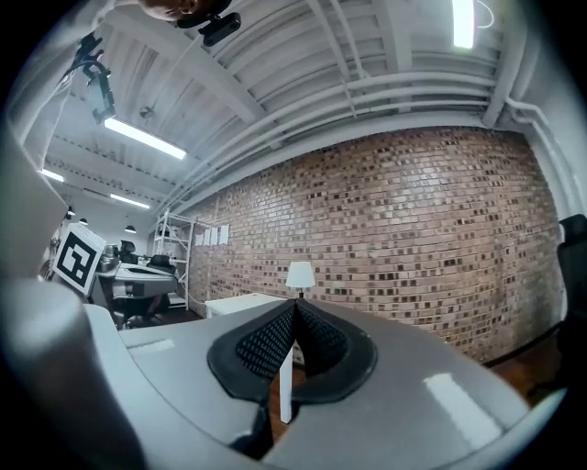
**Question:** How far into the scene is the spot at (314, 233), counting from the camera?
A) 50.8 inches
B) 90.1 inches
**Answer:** A

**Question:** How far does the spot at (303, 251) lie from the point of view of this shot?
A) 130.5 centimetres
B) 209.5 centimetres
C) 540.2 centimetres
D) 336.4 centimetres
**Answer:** A

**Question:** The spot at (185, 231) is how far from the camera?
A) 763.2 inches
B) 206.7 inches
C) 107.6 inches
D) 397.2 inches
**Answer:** C

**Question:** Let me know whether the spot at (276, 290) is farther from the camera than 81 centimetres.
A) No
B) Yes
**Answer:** B

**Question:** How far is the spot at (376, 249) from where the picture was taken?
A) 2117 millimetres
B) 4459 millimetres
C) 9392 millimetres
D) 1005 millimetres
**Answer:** D

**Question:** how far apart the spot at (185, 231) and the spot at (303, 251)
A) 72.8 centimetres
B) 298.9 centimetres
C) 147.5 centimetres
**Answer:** B

